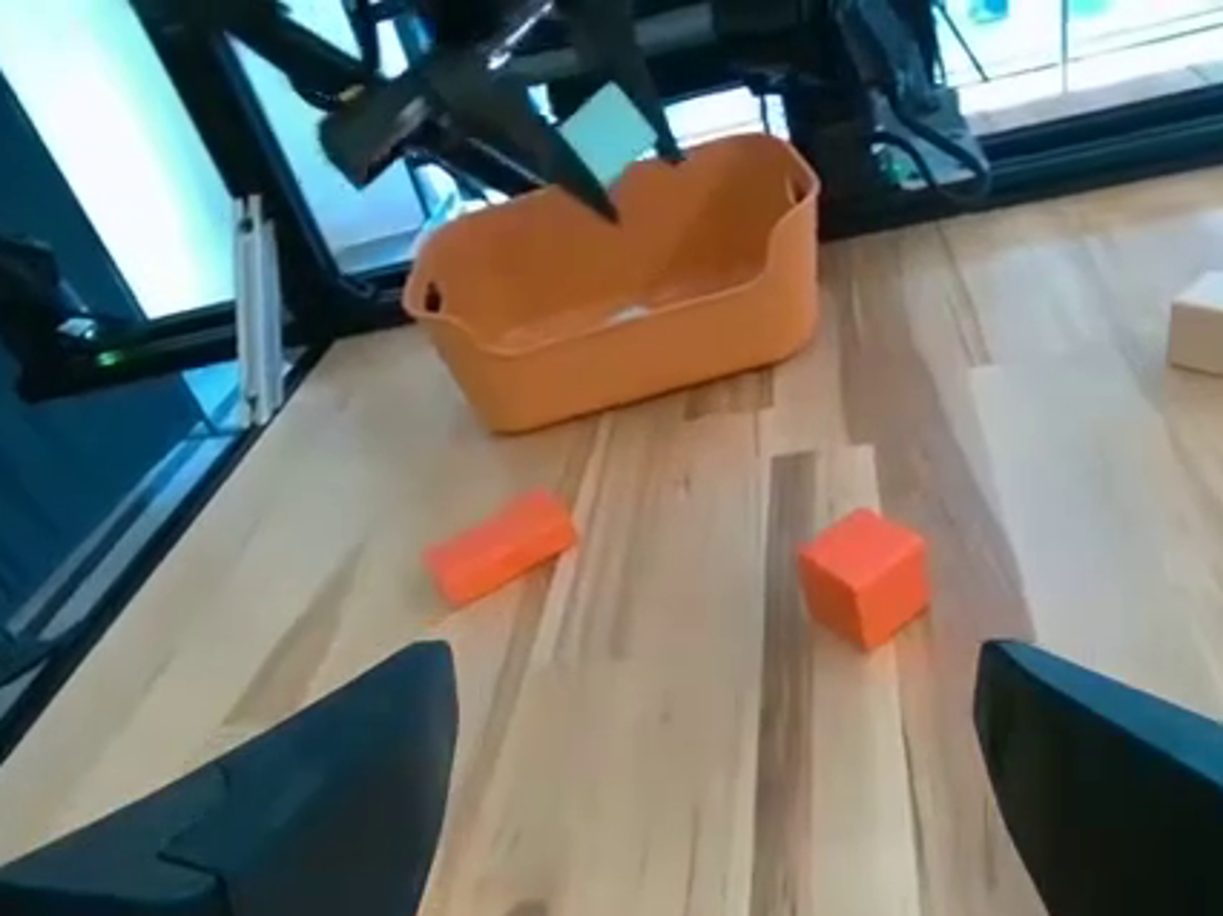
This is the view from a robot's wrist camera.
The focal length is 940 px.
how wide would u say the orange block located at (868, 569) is 0.044 m
